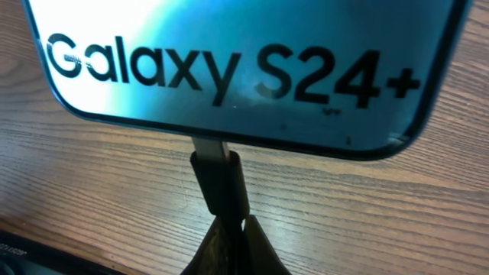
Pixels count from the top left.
[INFO] left-right and up-down from the gripper's centerline to the phone at 308,76: 1 cm right, then 6 cm up
